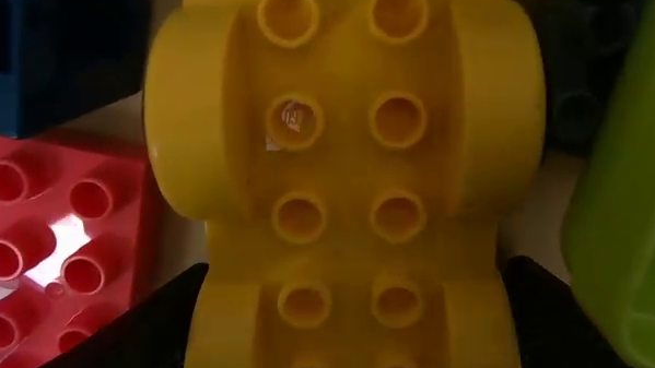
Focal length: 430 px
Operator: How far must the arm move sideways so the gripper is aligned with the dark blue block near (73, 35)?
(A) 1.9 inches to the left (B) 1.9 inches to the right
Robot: (A)
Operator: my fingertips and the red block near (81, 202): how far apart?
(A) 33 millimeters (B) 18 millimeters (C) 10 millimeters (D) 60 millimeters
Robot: (D)
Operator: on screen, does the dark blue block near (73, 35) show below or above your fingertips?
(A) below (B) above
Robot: (B)
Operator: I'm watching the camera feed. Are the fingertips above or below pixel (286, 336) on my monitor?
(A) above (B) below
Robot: (A)
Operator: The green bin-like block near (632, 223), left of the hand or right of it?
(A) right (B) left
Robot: (A)
